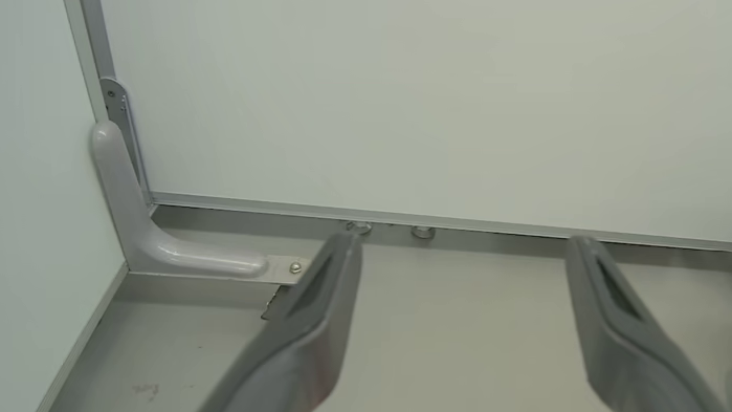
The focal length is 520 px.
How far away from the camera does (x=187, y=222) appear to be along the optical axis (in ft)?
2.654

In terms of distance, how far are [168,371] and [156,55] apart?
36.1 centimetres

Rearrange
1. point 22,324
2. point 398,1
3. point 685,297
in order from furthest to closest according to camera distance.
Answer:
point 685,297 > point 398,1 > point 22,324

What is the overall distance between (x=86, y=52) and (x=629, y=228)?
720mm

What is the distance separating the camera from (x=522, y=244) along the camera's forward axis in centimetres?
82.5

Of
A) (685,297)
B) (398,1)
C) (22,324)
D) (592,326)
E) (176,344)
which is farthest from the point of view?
(685,297)

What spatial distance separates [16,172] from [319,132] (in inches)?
12.82

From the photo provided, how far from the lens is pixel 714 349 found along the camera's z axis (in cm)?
65.8

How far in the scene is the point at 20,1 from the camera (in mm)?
412

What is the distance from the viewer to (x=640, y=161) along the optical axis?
66.4 cm

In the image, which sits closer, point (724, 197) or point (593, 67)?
point (593, 67)

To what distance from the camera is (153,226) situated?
619 millimetres

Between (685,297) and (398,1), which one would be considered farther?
(685,297)

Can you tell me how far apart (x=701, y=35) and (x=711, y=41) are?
18 mm

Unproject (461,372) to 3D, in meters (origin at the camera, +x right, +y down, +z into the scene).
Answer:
(0.120, 0.210, 0.622)

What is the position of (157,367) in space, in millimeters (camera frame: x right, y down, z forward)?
(-237, 187, 619)

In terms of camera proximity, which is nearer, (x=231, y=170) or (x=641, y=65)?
(x=641, y=65)

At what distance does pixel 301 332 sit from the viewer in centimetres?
8.1

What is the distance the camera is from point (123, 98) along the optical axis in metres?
0.644

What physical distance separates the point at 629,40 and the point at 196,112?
0.531 m

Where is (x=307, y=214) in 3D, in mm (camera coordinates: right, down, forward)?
(-81, 12, 750)

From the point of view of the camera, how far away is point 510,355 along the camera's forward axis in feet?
2.113

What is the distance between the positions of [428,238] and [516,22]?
37.5 centimetres
